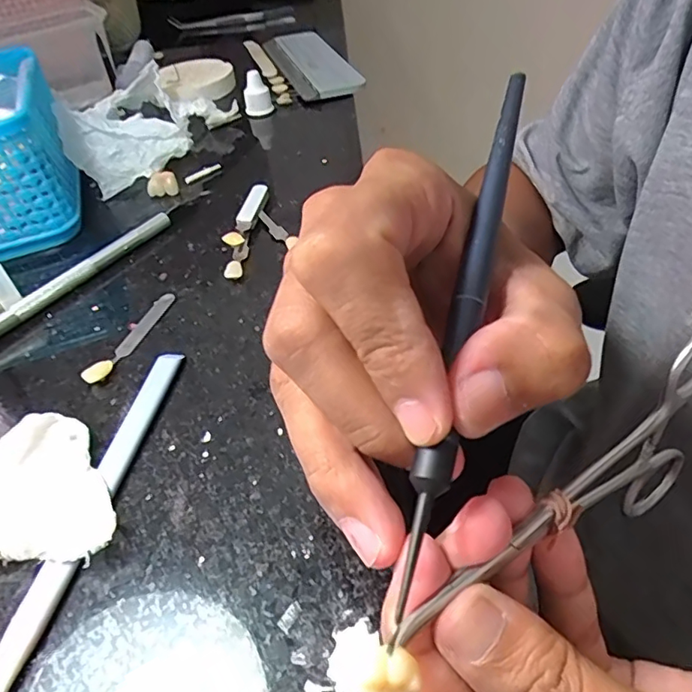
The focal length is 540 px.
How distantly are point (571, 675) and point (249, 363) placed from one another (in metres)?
0.143

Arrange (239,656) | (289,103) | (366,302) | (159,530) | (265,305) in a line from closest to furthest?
(366,302) → (239,656) → (159,530) → (265,305) → (289,103)

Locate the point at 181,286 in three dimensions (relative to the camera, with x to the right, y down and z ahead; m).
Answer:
(-0.076, -0.028, 0.250)

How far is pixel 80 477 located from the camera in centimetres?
17.3

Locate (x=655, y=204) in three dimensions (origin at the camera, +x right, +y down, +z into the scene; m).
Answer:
(0.143, -0.065, 0.249)

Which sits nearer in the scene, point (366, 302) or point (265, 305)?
point (366, 302)

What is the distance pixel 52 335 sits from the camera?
0.236 metres

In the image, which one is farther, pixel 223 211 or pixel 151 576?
pixel 223 211

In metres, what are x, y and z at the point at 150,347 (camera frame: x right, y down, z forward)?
(-0.081, 0.001, 0.223)

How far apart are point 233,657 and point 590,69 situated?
0.330 metres

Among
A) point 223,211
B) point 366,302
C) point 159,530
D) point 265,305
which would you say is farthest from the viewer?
point 223,211

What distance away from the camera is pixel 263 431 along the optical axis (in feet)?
0.613

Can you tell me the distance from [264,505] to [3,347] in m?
0.150

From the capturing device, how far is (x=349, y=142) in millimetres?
336

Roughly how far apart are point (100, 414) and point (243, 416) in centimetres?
5.5

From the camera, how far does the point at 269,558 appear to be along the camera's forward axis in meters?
0.155

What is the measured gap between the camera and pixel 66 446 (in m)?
0.180

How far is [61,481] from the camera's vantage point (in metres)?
0.170

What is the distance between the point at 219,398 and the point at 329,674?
10.0cm

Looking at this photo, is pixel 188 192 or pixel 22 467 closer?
pixel 22 467

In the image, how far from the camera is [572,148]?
1.038 feet

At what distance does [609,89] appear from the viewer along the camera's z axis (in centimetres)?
28.6

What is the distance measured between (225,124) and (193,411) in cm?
25.3
